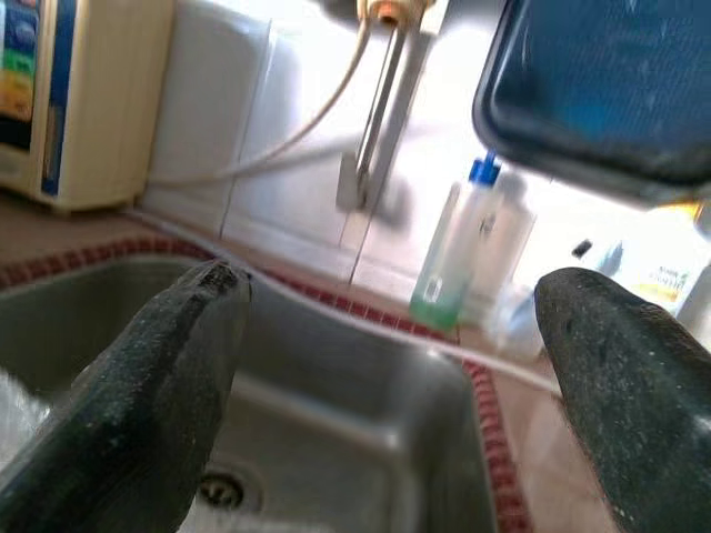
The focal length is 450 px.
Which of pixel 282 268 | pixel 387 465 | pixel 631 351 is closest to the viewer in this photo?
pixel 631 351

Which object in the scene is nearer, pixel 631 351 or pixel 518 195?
pixel 631 351

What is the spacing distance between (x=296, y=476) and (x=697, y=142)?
515mm

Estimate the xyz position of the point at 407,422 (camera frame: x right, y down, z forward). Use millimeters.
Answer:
(58, 186, 496)

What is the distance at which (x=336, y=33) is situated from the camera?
54.6 centimetres

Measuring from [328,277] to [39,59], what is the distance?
1.257 ft

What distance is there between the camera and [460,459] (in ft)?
1.22

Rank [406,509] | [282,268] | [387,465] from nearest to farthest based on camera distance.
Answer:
[406,509] → [387,465] → [282,268]

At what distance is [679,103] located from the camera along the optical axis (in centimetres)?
41.6

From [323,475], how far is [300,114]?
1.413 ft

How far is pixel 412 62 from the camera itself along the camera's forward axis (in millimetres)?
534

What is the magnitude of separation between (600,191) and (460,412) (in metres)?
0.30

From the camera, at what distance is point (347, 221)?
0.58m

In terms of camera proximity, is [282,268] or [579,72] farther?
[282,268]

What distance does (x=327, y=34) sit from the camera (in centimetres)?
54.8

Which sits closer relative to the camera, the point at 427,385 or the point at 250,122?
the point at 427,385

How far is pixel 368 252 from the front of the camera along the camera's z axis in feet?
1.93

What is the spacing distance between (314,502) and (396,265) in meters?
0.29

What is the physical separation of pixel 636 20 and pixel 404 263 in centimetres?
35.0

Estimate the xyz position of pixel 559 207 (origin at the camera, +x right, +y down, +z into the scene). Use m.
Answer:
(0.247, -0.061, 0.533)

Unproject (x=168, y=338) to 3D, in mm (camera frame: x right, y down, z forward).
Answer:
(-28, 12, 65)

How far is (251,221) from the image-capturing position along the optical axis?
0.60 m

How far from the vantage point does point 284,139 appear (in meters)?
0.58
